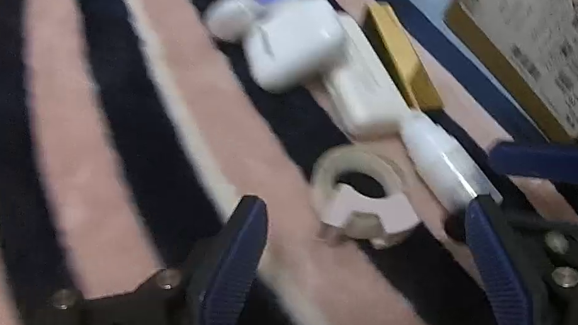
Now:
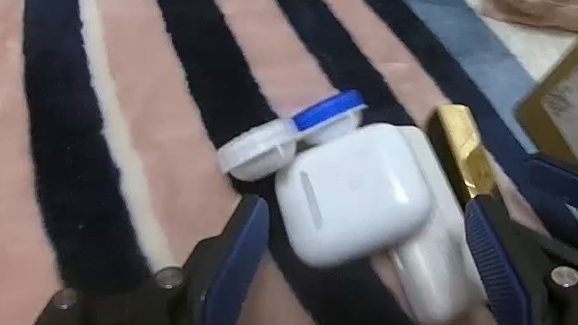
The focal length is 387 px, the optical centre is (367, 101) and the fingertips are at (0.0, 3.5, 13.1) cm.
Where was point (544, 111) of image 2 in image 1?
[463, 11]
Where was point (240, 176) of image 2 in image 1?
[221, 36]
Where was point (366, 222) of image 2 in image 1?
[302, 51]
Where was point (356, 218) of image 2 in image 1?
[295, 50]
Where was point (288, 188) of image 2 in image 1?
[251, 38]
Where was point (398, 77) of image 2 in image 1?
out of view
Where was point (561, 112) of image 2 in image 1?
[473, 7]
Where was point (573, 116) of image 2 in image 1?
[482, 7]
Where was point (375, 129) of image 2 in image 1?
[310, 0]
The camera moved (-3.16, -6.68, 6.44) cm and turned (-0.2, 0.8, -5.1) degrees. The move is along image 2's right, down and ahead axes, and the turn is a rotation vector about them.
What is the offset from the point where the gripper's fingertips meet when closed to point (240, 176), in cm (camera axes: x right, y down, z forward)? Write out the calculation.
In image 1: (221, 36)
Lens distortion: small
With the camera's turn undone = (221, 36) rotated by (0.2, -0.8, 5.1) degrees = (221, 21)
Shift in y = 21 - 176 = -155 px
Pixels from centre = 21 - 101 = -80 px
Depth = (focal length * move down - pixels from centre * move ahead) / shift = (387 * (-6.68) - (-80) * 6.44) / (-155) = (-2585.16 - (-515.2)) / (-155) = -2069.96 / (-155) = 13.4 cm
Right of the camera ~ -4.6 cm
Down from the camera ~ 2.7 cm
From the fingertips = (right, down, depth) - fingertips = (-4.6, 2.7, 13.4) - (0.0, 3.5, 13.1) = (-4.6, -0.8, 0.3) cm
If I closed now, would that point be between the fingertips? maybe
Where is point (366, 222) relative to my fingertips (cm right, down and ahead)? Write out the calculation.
In image 1: (302, 51)
Lens distortion: small
With the camera's turn undone = (302, 51) rotated by (0.2, -0.8, 5.1) degrees = (301, 44)
Shift in y = 44 - 222 = -178 px
Pixels from centre = 44 - 101 = -57 px
Depth = (focal length * move down - pixels from centre * move ahead) / shift = (387 * (-6.68) - (-57) * 6.44) / (-178) = (-2585.16 - (-367.08)) / (-178) = -2218.08 / (-178) = 12.5 cm
Right of the camera ~ 0.0 cm
Down from the camera ~ 4.1 cm
From the fingertips = (right, down, depth) - fingertips = (0.0, 4.1, 12.5) - (0.0, 3.5, 13.1) = (0.0, 0.6, -0.6) cm
If I closed now, would that point be between the fingertips? yes
